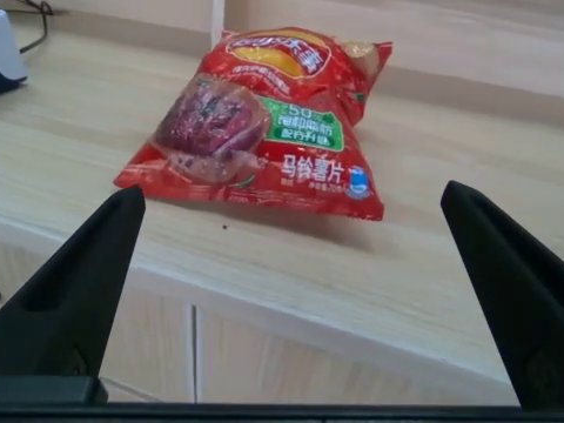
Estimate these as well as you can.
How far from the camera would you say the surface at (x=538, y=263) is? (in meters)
~0.088 m.
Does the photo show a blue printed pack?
No.
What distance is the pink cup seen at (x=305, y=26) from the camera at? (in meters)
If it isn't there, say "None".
None
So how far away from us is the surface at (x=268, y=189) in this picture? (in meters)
~0.233 m.
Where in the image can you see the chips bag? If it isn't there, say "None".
(x=267, y=126)
